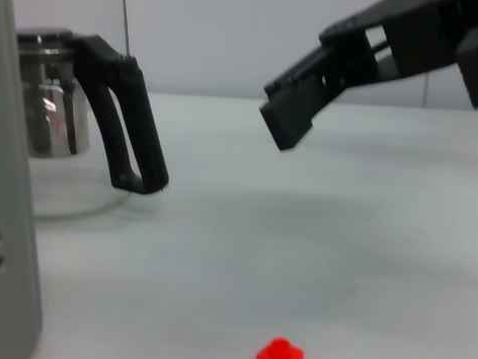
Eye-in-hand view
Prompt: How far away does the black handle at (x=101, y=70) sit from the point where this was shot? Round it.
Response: Roughly 16 in

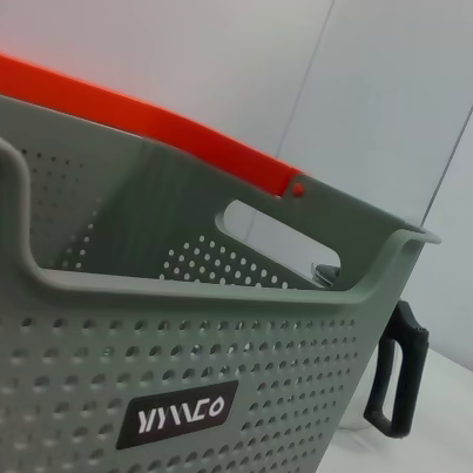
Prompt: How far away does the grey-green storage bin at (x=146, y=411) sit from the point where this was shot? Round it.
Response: Roughly 11 in

